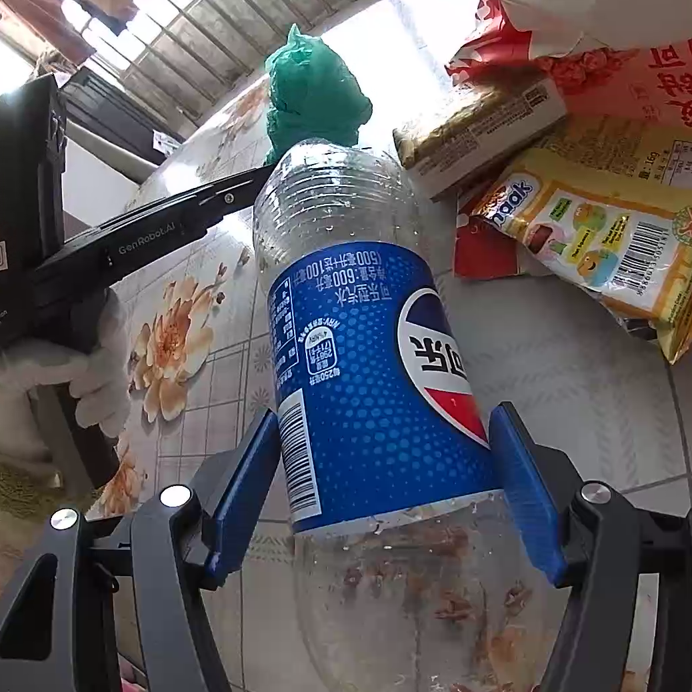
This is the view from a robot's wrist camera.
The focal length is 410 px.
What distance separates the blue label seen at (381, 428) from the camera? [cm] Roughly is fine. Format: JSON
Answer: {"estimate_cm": 9}
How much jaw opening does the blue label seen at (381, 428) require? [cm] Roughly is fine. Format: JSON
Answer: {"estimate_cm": 5}
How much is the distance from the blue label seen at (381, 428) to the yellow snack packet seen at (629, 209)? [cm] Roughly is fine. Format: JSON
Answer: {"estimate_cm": 11}
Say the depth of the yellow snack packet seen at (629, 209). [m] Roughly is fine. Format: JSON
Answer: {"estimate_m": 0.12}
